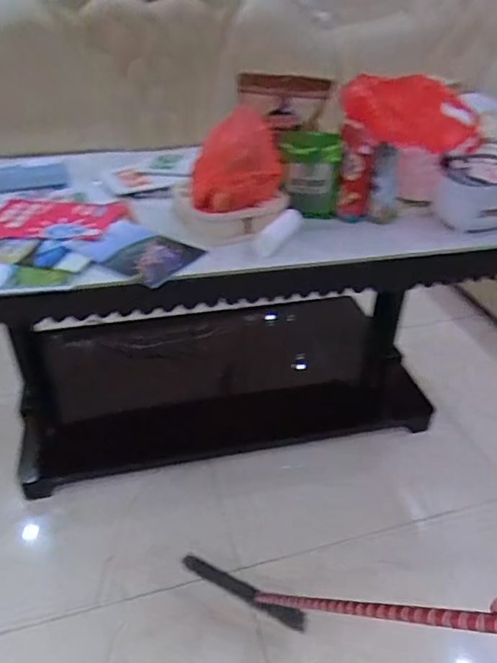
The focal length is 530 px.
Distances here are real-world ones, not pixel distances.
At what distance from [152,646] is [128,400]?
109.4 cm

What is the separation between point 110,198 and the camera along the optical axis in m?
1.324

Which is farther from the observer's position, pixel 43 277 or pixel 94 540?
pixel 94 540

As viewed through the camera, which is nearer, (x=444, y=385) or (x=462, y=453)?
(x=462, y=453)

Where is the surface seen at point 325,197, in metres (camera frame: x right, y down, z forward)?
(0.180, -0.314, 1.252)

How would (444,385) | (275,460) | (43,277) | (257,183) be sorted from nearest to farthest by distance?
(43,277) < (257,183) < (275,460) < (444,385)

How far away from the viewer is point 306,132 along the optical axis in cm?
120.4

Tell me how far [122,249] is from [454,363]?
1272 millimetres

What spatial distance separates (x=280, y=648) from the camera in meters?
1.132

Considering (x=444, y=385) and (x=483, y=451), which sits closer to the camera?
(x=483, y=451)

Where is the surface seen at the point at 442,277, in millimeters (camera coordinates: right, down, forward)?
(459, -127, 1259)

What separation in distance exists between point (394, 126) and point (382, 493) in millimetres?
981

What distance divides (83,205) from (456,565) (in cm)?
128.7

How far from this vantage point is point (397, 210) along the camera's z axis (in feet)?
4.385

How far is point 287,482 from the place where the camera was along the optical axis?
5.006 ft

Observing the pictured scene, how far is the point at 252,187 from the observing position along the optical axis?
114.5 cm

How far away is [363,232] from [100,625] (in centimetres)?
105.0

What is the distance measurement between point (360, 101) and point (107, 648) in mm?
1289

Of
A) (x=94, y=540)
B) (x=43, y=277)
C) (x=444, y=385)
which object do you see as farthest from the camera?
(x=444, y=385)

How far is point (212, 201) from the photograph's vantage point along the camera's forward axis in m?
1.143

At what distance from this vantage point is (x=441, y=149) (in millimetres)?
1294

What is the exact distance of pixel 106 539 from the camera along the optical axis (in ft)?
4.540

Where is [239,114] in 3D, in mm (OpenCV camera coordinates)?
(-18, -423, 1041)
